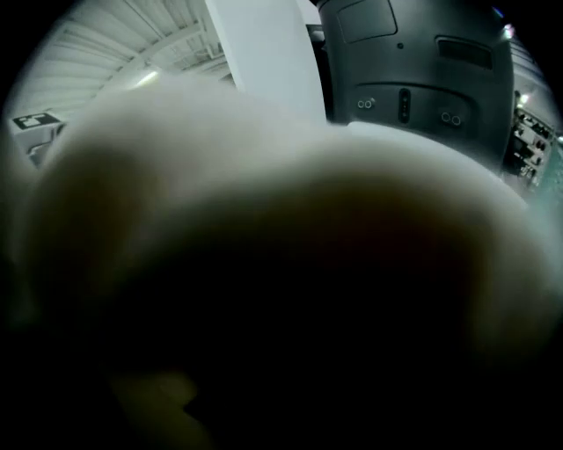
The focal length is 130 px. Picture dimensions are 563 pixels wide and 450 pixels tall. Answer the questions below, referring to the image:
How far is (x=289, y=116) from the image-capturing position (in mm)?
348

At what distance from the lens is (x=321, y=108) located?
0.351m

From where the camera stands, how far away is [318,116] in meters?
0.367

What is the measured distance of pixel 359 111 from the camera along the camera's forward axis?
0.295 meters

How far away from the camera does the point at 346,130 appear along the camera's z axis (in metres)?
0.225
